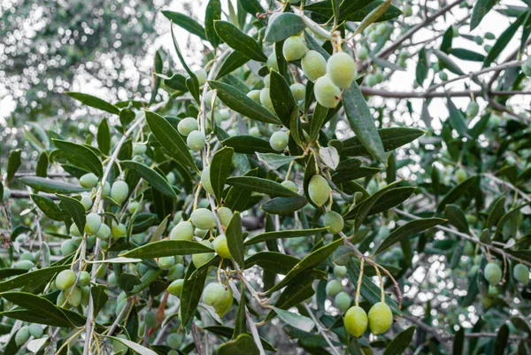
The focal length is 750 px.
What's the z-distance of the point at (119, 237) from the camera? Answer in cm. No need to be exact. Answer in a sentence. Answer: From where the picture was taken, the point at (119, 237) is about 66 cm away.
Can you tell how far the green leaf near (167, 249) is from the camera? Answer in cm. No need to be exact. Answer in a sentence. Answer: From the lens, the green leaf near (167, 249) is about 50 cm away.
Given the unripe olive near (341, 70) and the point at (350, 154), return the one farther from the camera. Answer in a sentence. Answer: Of the unripe olive near (341, 70) and the point at (350, 154), the one farther from the camera is the point at (350, 154).
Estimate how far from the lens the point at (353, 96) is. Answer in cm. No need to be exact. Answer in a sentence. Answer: The distance from the camera to the point at (353, 96) is 50 cm.
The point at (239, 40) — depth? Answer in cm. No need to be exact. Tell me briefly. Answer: The point at (239, 40) is at a depth of 59 cm.
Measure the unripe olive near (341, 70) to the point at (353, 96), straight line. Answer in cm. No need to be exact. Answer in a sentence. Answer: Measured in 3D, the distance from the unripe olive near (341, 70) to the point at (353, 96) is 6 cm.
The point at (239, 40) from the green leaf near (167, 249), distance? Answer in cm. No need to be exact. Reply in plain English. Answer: Straight-line distance, the point at (239, 40) to the green leaf near (167, 249): 18 cm.
